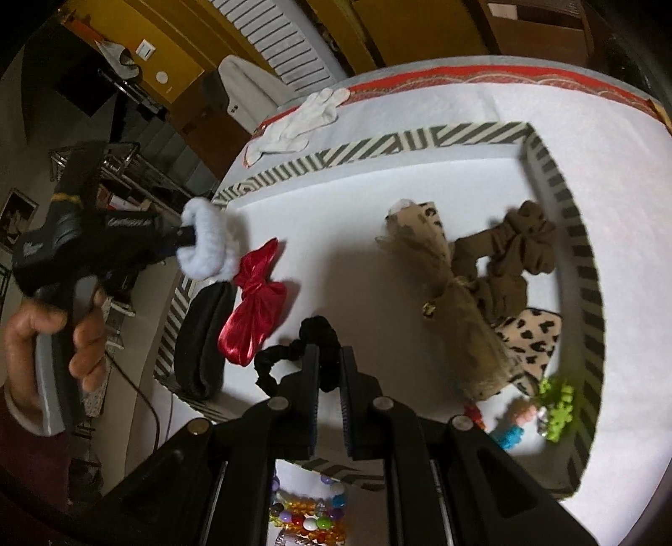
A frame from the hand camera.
From the look of it, the spot at 480,207 is 150 mm from the camera.
Of the spot at 536,354 and the spot at 336,70, the camera is farther from the spot at 336,70.
Of the two, the spot at 292,91 and the spot at 425,186, the one nearest the camera is the spot at 425,186.
From the viewpoint of this photo, the spot at 198,262 is 194 mm away.
From the look of it, the spot at 496,261 is 120 mm from the camera.
The straight-line distance between the spot at 198,262 and the spot at 496,261 is 213 mm.
